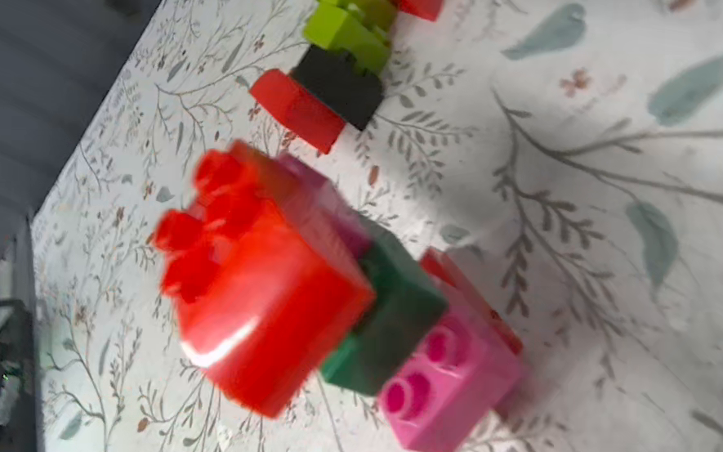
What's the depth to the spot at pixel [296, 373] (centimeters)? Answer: About 10.3 cm from the camera.
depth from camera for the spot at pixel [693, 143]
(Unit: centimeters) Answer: I'd say 15.2 cm.
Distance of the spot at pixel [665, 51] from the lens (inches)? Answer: That's 6.6 in.
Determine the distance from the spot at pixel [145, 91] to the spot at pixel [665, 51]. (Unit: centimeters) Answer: Somewhere around 48.4 cm.
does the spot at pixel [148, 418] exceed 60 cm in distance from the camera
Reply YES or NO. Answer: NO.
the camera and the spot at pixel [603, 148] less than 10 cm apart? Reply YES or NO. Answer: NO.
